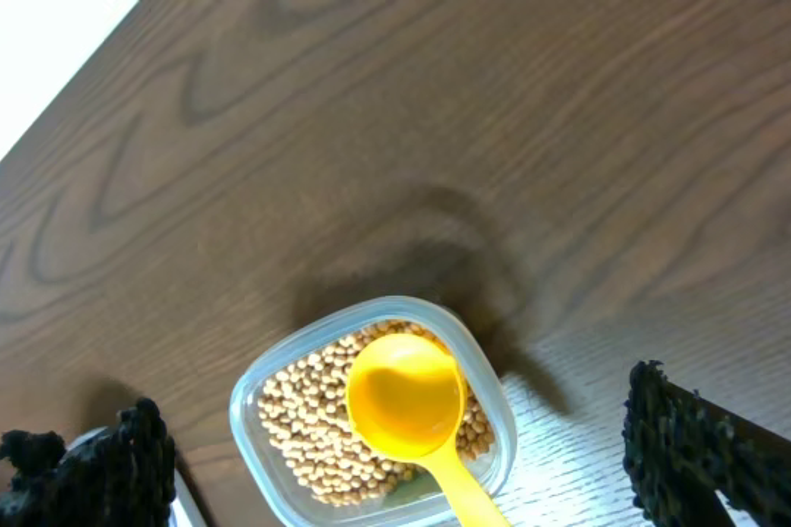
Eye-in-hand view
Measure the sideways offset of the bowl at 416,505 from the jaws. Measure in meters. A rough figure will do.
Right: 0.02m.
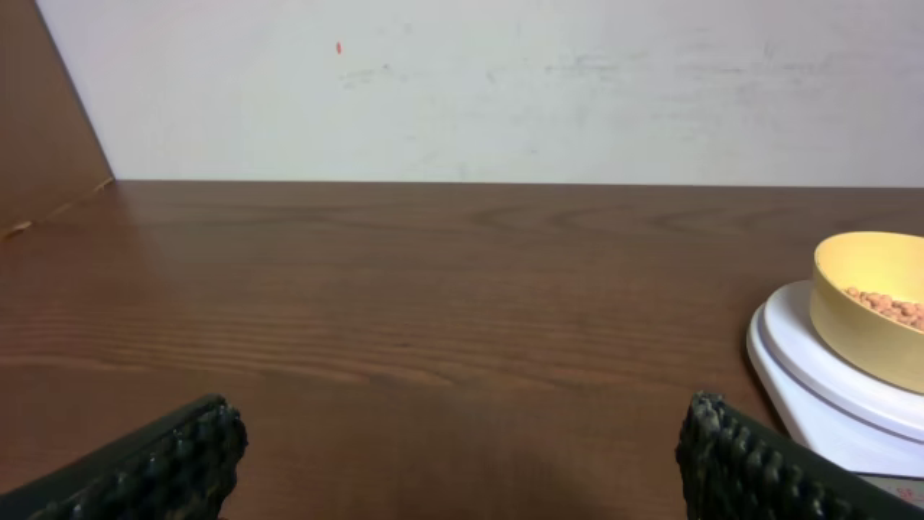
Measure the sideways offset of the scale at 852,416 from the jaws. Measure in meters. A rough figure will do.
Right: 0.22m.
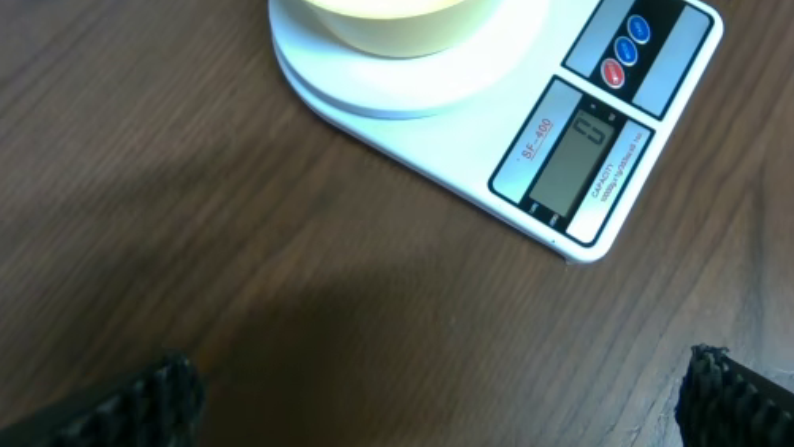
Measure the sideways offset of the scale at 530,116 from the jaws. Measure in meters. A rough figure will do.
Right: 0.04m.
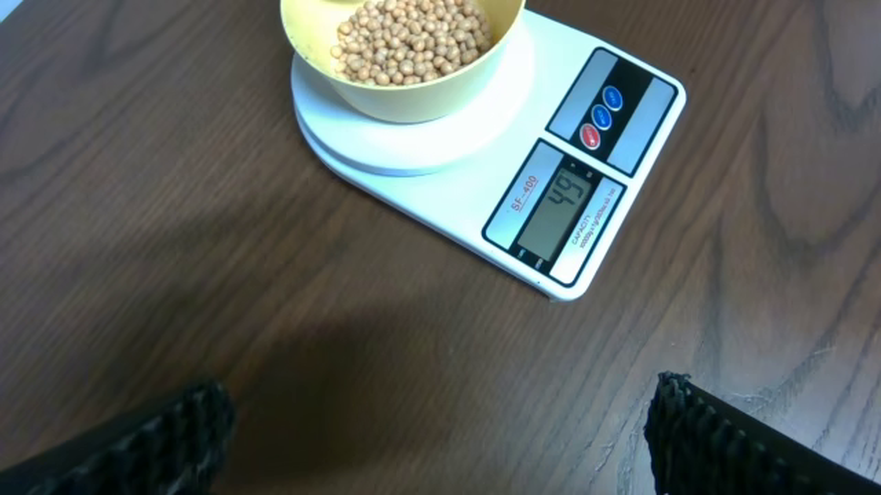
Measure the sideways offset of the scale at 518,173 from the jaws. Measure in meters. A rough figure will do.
Right: 0.04m.
